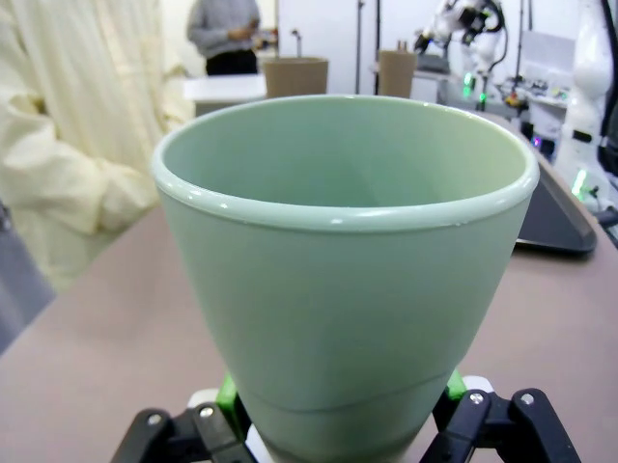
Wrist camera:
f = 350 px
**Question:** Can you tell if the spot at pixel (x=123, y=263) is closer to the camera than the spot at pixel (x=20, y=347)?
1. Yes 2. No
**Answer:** 2. No

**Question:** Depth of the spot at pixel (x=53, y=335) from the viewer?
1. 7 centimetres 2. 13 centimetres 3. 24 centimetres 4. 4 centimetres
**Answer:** 3. 24 centimetres

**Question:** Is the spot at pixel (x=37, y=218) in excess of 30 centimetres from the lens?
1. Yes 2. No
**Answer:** 1. Yes

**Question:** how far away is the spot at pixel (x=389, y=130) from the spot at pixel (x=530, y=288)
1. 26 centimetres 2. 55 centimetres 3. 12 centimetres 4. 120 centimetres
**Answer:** 1. 26 centimetres

